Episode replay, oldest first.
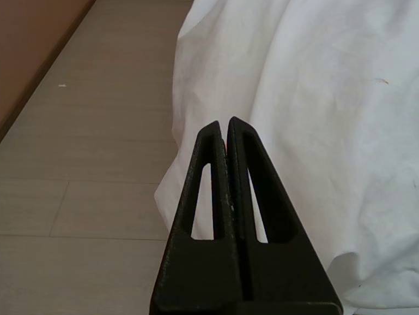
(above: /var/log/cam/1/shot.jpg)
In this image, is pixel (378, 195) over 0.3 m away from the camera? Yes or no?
no
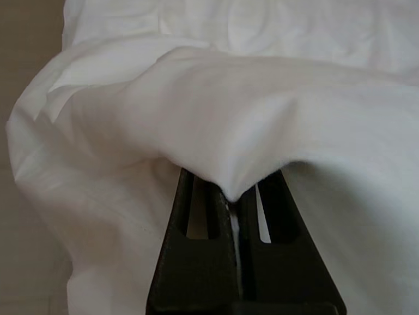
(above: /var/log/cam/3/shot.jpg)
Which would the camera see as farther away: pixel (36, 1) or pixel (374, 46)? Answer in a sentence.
The more distant is pixel (36, 1).
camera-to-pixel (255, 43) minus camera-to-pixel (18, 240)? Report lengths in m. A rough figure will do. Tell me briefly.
Something like -0.4 m.
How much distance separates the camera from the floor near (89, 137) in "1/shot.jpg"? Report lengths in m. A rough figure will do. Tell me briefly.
Maybe 1.3 m.
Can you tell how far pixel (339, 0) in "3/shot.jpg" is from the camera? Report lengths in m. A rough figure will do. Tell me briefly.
About 0.7 m from the camera.
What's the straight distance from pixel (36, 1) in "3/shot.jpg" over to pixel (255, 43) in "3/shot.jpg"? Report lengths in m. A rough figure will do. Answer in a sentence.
I'd say 1.6 m.
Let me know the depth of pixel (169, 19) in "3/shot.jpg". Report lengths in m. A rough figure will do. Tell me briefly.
Approximately 0.6 m.
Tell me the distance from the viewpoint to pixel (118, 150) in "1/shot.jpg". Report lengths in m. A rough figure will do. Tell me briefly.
1.2 m.
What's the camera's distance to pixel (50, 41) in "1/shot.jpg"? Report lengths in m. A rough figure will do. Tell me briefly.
1.6 m, roughly.
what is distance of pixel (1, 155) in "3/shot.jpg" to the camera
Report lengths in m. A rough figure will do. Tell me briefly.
About 1.1 m from the camera.
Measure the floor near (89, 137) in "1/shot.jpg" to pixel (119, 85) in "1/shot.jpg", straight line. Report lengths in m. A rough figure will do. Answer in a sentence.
They're about 0.4 m apart.
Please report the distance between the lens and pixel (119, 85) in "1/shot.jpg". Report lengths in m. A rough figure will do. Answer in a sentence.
Pixel (119, 85) in "1/shot.jpg" sits about 1.5 m away.
